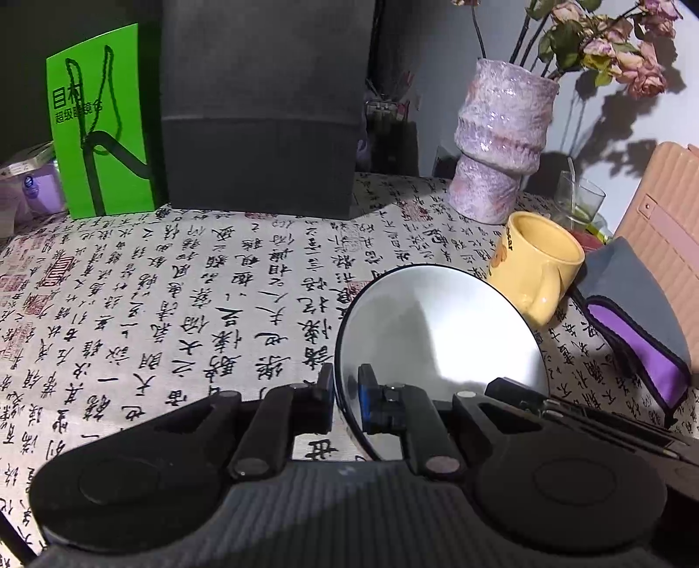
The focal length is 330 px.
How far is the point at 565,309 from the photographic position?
33.4cm

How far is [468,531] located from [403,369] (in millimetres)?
150

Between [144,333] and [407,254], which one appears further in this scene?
[407,254]

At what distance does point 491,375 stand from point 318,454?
0.403 feet

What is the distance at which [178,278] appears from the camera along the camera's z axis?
31.1cm

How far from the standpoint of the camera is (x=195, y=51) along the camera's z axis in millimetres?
279

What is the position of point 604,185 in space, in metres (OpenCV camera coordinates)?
(0.572, -0.235, 0.533)

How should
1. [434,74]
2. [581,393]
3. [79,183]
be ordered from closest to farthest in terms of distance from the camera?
[581,393] < [79,183] < [434,74]

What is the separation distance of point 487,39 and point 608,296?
1.181m

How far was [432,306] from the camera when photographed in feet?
0.621

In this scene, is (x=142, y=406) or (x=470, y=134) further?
(x=470, y=134)

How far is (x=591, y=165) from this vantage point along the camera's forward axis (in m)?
0.564

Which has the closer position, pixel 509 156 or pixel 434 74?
pixel 509 156

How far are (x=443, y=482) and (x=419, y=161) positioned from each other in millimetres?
1803

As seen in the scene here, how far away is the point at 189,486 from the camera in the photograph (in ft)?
0.161

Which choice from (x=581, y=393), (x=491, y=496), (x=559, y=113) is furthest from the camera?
(x=559, y=113)

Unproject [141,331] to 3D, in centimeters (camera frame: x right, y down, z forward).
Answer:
(-18.8, 3.7, 25.4)

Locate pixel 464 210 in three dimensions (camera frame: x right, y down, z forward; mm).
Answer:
(180, -125, 473)

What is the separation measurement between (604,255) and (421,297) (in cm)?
34.1

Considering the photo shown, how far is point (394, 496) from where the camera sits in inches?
2.05

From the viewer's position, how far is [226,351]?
25.3cm

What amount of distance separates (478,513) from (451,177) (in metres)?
1.461

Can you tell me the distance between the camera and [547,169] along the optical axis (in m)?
0.722
